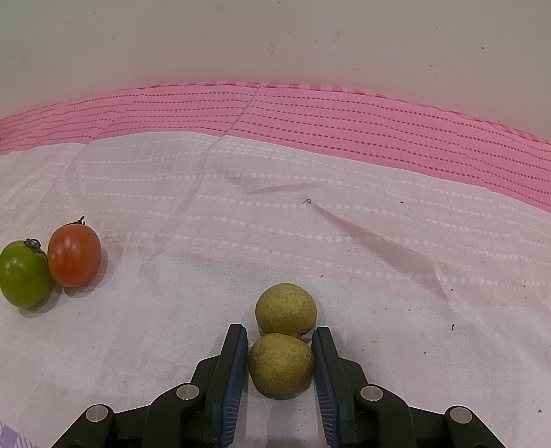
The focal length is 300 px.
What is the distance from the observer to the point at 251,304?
13.1 cm

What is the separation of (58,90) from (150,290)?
442 mm

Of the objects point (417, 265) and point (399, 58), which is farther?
point (399, 58)

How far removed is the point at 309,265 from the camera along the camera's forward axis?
14.8 cm

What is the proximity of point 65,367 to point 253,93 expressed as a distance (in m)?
0.31

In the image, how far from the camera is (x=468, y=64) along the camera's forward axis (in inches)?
10.74

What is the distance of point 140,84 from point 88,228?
11.87 inches

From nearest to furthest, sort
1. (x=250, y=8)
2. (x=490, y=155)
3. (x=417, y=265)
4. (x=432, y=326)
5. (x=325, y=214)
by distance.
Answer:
1. (x=432, y=326)
2. (x=417, y=265)
3. (x=325, y=214)
4. (x=490, y=155)
5. (x=250, y=8)

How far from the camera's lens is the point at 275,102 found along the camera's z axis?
297 mm

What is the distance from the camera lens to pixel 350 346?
118 mm

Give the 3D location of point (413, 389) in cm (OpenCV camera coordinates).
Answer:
(5.8, 6.7, 10.3)

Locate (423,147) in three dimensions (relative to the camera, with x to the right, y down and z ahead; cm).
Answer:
(13.5, -7.3, 24.9)

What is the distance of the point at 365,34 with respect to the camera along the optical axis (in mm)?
283

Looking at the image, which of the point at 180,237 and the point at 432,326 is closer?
the point at 432,326

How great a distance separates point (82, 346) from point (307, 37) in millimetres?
351

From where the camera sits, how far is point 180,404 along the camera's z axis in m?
0.07

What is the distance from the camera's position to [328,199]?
0.18 meters

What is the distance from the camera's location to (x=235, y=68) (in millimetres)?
334

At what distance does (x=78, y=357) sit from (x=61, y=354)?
0.01 m

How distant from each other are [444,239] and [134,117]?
0.31m

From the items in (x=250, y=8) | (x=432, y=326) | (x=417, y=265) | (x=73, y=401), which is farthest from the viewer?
(x=250, y=8)

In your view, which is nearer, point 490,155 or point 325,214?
point 325,214

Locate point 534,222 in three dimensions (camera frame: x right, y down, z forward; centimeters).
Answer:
(22.0, -0.9, 18.9)
